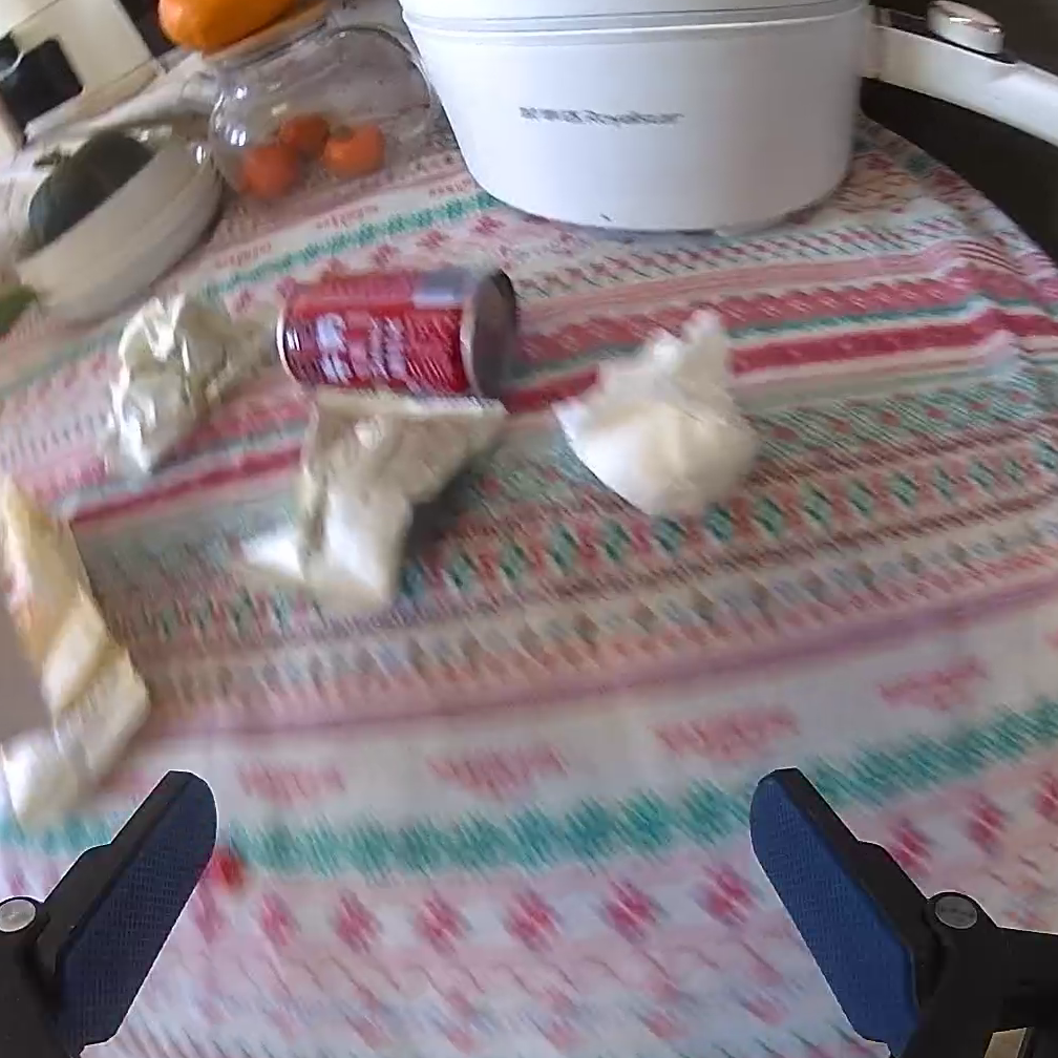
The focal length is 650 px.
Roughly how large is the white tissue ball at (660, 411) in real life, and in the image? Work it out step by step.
True size ≈ 5.2 cm
Edges: (629, 357), (715, 503)
Apparent size = √((715 - 629)² + (503 - 357)²) = 169 px
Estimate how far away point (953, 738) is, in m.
0.152
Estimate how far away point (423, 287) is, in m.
0.211
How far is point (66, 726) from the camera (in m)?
0.213
